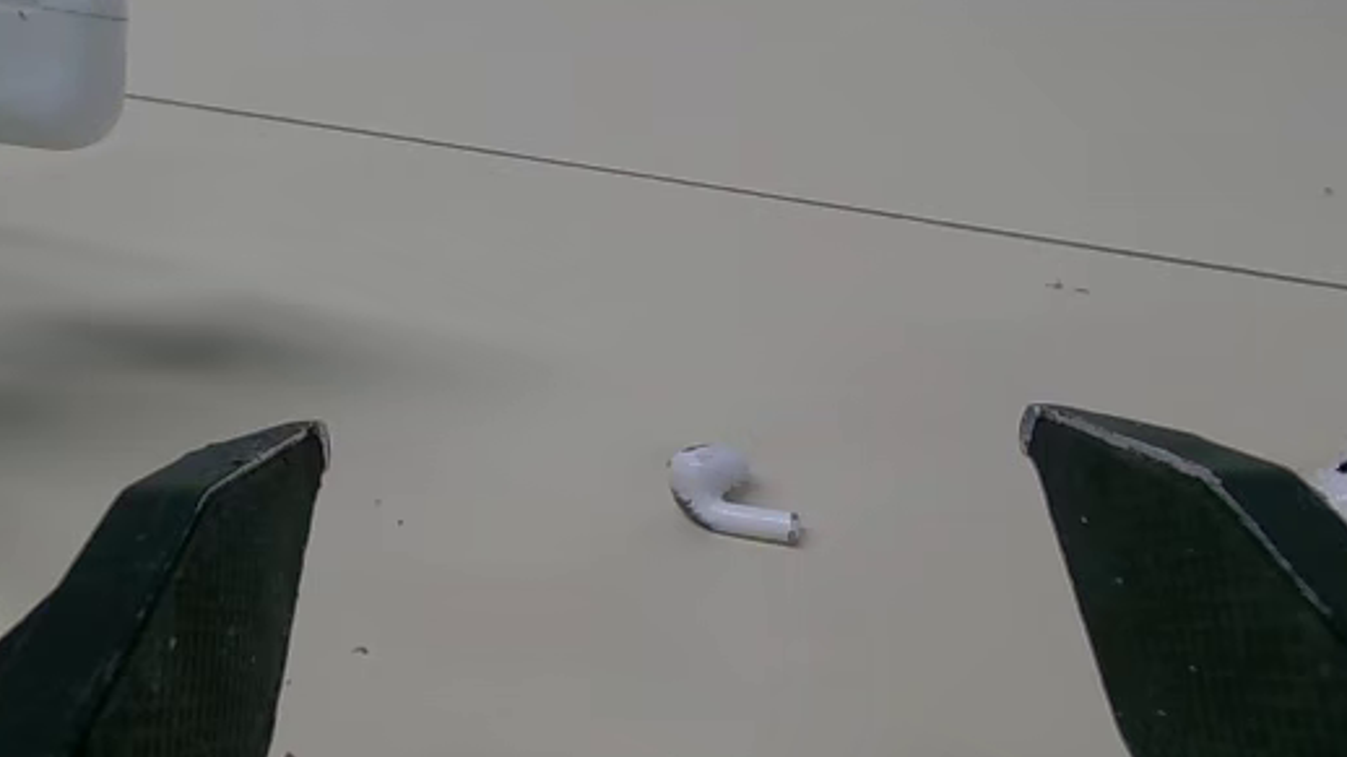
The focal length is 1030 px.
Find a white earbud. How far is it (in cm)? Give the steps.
Location: (708, 472)
Opposite edges: (682, 452), (770, 540)
Span in pixels = √((770 − 682)² + (540 − 452)²) = 124 px
Physical span ≈ 2.6 cm
Depth = focal length × physical span ÷ span in pixels = 1030 × 2.6 ÷ 124 = 21.6 cm
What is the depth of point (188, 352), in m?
0.279
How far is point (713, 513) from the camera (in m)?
0.207
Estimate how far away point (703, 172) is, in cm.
33.6
